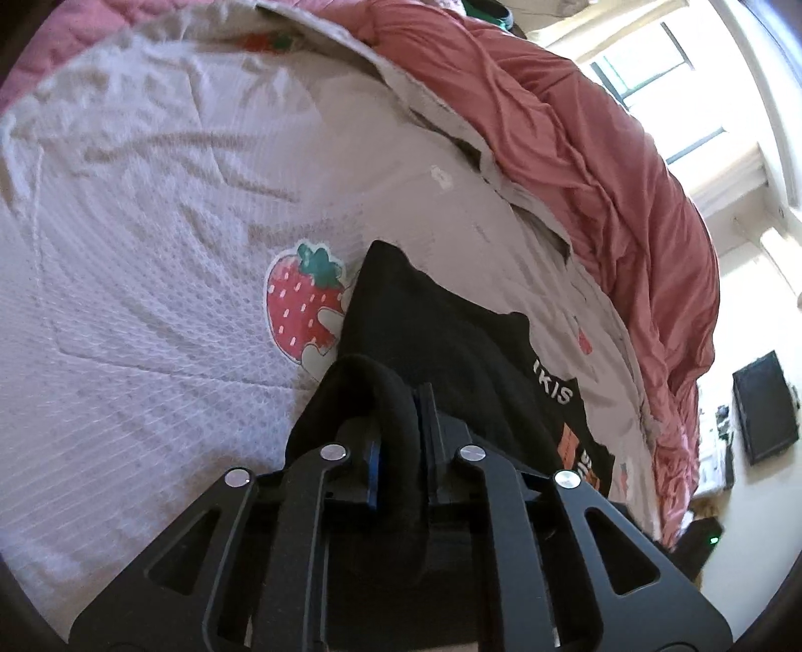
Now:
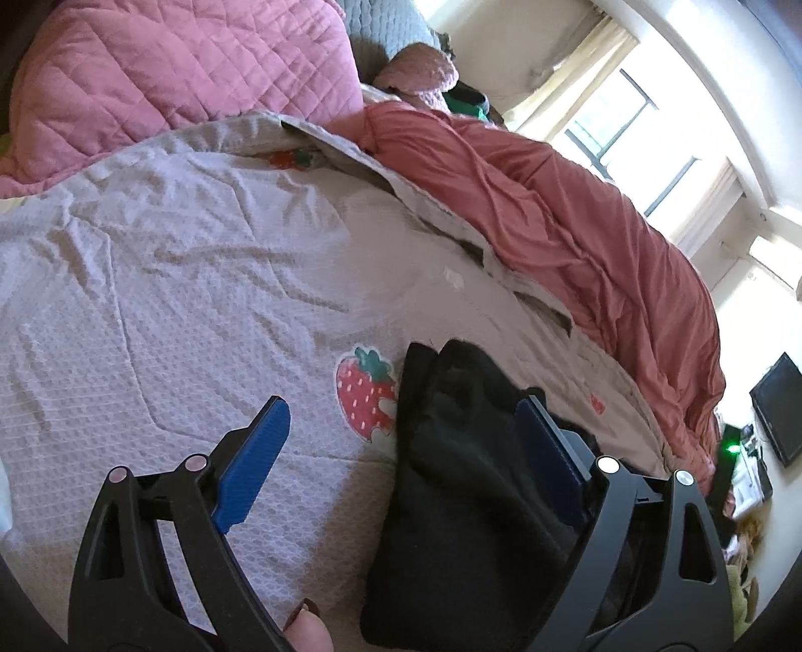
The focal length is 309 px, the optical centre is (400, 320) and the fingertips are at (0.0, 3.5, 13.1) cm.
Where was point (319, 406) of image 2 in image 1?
[240, 316]
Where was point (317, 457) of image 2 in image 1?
[228, 381]
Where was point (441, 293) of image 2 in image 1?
[424, 190]
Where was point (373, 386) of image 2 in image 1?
[315, 292]
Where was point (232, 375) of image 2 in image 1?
[142, 281]
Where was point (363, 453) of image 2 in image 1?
[289, 376]
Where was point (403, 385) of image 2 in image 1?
[354, 294]
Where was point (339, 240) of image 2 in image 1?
[305, 122]
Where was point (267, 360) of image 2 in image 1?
[185, 260]
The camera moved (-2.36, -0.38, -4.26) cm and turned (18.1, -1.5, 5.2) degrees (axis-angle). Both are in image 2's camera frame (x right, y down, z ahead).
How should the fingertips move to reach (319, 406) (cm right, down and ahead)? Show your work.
In image 1: (240, 316)
Lens distortion: too large to triangulate
Depth ≈ 17.0 cm
Right of the camera ≈ -4.7 cm
Down from the camera ≈ 5.0 cm
From the fingertips = (right, down, depth) − fingertips = (-4.7, 5.0, 17.0) − (0.0, 3.5, 13.1) = (-4.7, 1.5, 3.9) cm
Is that point where the fingertips would close? no
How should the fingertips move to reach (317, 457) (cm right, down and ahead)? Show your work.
In image 1: (228, 381)
Lens distortion: too large to triangulate
Depth ≈ 14.7 cm
Right of the camera ≈ -4.4 cm
Down from the camera ≈ 7.2 cm
From the fingertips = (right, down, depth) − fingertips = (-4.4, 7.2, 14.7) − (0.0, 3.5, 13.1) = (-4.4, 3.7, 1.6) cm
Is that point where the fingertips would close? no
